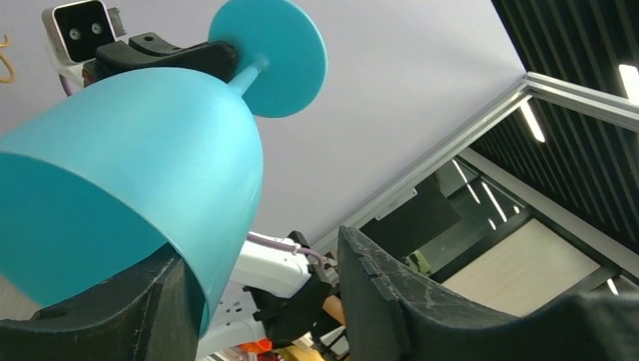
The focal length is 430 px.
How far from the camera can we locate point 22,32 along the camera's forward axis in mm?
615

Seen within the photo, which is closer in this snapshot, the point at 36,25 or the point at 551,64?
the point at 36,25

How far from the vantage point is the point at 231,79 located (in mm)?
250

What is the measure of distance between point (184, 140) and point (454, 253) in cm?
501.6

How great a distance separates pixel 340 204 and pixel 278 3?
0.689 metres

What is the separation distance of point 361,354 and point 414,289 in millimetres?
26

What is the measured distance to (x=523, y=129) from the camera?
4141 mm

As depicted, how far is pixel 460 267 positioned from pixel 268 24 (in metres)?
4.831

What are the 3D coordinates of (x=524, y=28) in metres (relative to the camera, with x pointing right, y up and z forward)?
(1.349, 1.011, 2.976)

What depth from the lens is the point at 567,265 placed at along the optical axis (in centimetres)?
423.6

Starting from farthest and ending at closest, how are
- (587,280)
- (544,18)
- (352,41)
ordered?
(587,280) > (544,18) > (352,41)

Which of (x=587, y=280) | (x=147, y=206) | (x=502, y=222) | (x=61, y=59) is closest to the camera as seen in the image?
(x=147, y=206)

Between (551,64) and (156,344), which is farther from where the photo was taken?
(551,64)

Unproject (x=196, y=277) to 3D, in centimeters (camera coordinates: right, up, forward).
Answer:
(-3.4, -2.7, 11.7)

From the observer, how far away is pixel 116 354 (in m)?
0.061

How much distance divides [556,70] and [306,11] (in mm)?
2806

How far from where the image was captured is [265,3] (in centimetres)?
22.6

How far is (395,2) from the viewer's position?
754mm

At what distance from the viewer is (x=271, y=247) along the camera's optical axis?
20.42 inches

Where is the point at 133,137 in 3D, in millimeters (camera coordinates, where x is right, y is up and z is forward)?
(-55, 13, 124)

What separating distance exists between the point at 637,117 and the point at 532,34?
2.624m

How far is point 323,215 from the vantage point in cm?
89.6

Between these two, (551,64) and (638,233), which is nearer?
(551,64)
